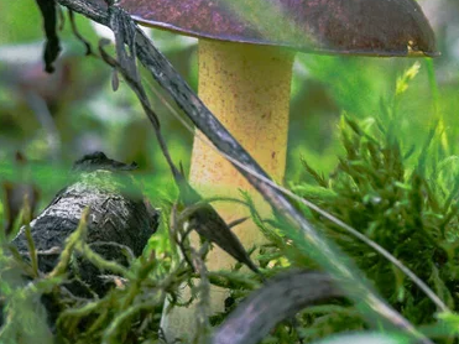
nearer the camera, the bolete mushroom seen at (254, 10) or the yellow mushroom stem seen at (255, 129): the bolete mushroom
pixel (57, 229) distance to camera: 22.2 centimeters
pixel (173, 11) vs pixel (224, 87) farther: pixel (224, 87)
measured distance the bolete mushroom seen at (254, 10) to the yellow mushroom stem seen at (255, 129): 4.3 centimeters
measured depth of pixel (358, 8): 21.6 centimeters
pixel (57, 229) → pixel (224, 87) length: 4.8 centimeters
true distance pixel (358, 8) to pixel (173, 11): 3.7 centimeters
